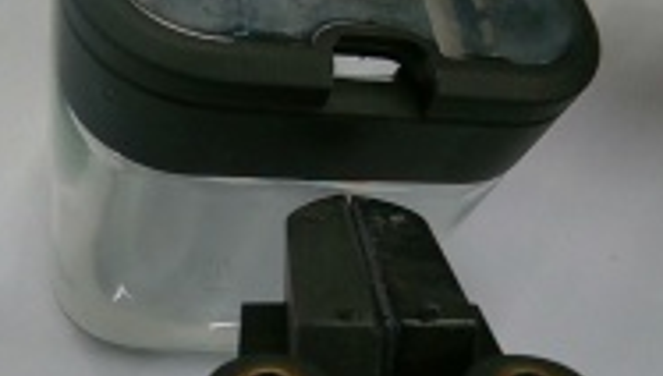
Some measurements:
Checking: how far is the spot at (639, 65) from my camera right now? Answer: Approx. 259 mm.
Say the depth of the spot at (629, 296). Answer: Approx. 200 mm.
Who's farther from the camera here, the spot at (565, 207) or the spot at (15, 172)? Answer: The spot at (565, 207).
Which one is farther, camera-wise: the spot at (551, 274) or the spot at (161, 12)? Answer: The spot at (551, 274).
